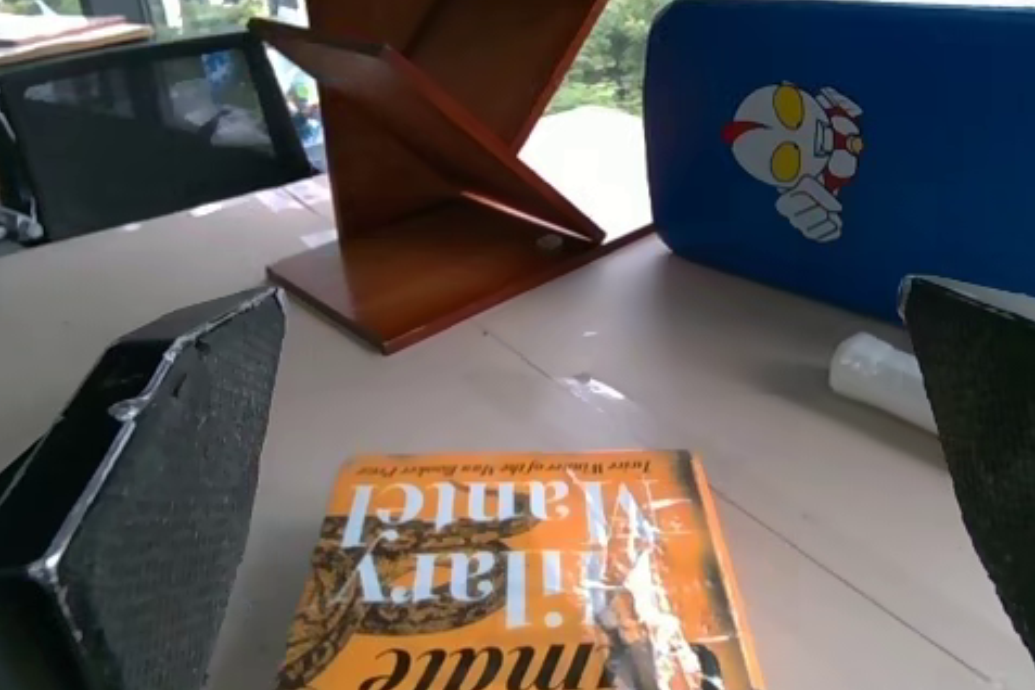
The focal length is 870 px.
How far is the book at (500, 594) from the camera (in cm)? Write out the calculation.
Physical size ≈ 15.7 cm
Opposite edges: (302, 594), (736, 594)
Size in pixels = 736 - 302 = 434 px
Depth = focal length * physical size / size in pixels = 870 * 15.7 / 434 = 31.5 cm
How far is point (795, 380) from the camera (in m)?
0.446
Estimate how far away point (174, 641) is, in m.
0.071
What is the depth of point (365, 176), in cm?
64.9
